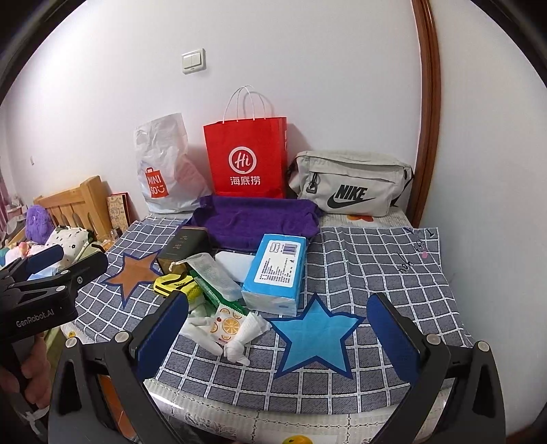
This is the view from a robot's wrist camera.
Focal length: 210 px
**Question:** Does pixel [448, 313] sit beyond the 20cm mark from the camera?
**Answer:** Yes

